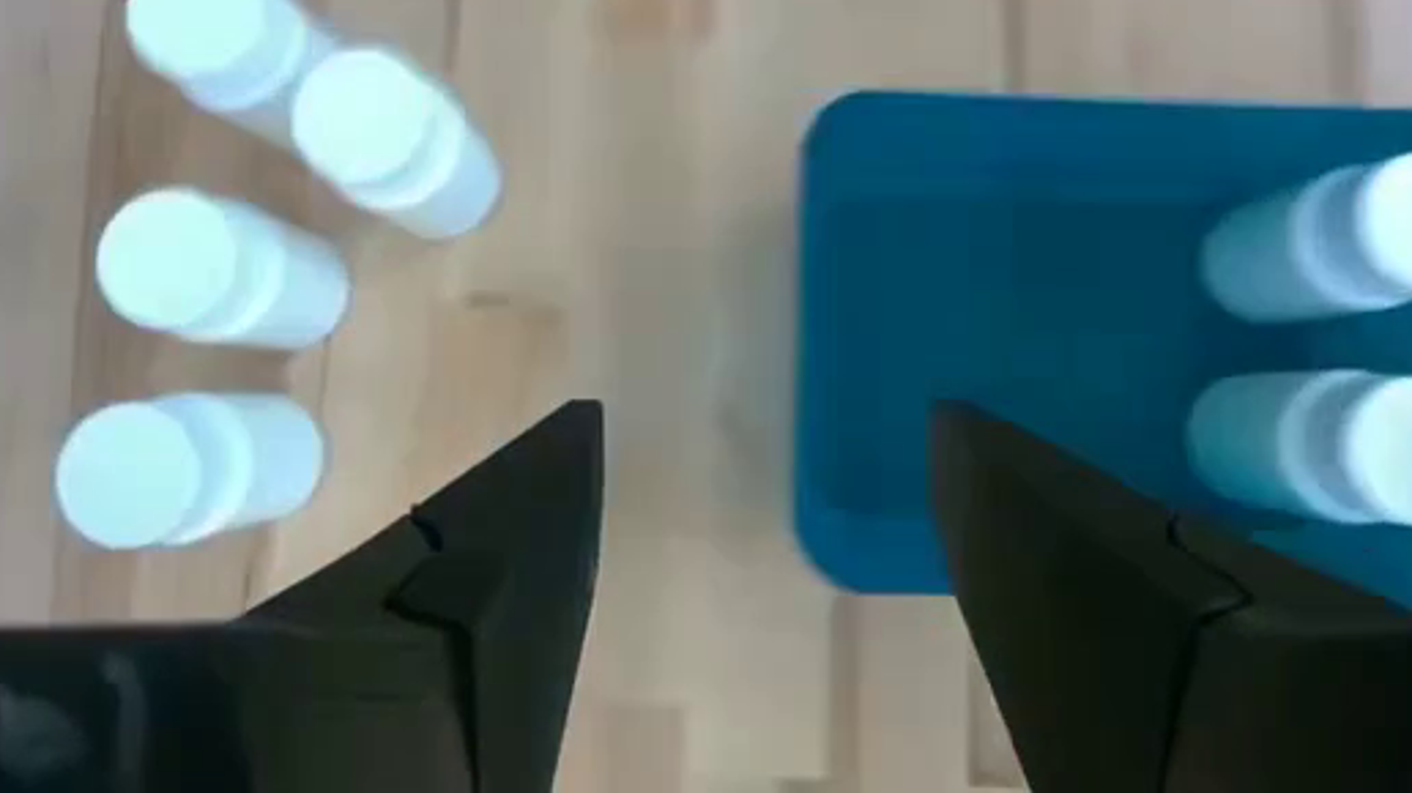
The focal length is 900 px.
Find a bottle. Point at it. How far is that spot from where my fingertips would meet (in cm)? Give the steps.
Where the fingertips would meet: pixel (787, 449), depth ≈ 10.9 cm
Bottle: pixel (1377, 236), depth ≈ 22.4 cm
Forward = object depth - fingertip depth = 22.4 - 10.9 = 11.5 cm
Right of the fingertips ≈ 16.1 cm
Down from the fingertips ≈ -3.4 cm
Distance = sqrt(forward^2 + right^2 + down^2) = sqrt(11.5^2 + 16.1^2 + (-3.4)^2) = 20.1 cm
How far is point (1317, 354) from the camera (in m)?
0.286
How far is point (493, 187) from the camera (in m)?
0.295
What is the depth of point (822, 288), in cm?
29.4
